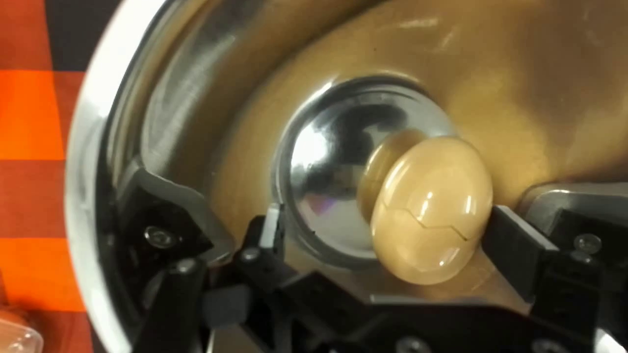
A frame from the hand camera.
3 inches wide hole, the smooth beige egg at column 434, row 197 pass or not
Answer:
Yes
